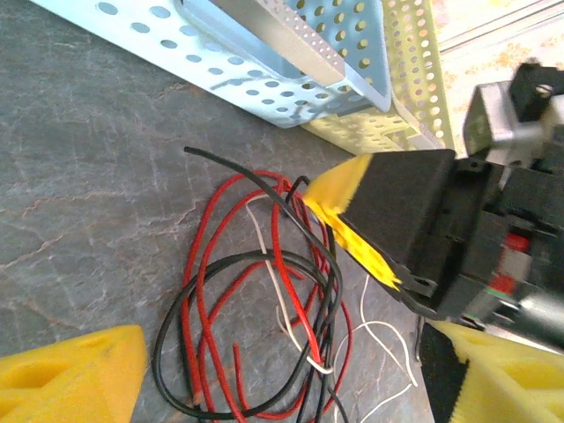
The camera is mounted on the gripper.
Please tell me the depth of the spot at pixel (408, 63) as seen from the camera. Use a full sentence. In this image, the depth of the spot at pixel (408, 63) is roughly 43.2 cm.
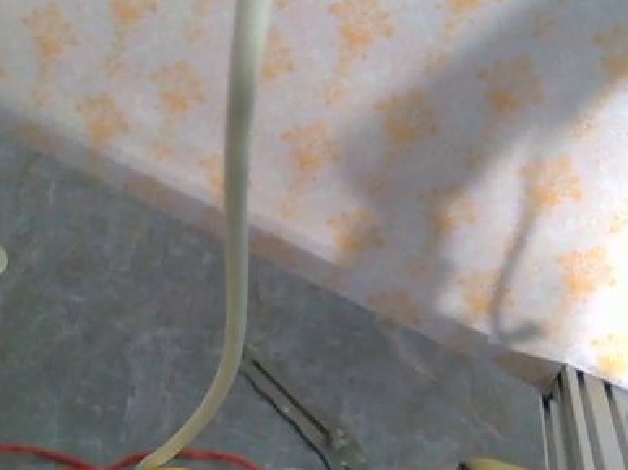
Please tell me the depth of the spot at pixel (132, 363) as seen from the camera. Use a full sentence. In this image, the depth of the spot at pixel (132, 363) is roughly 41.6 cm.
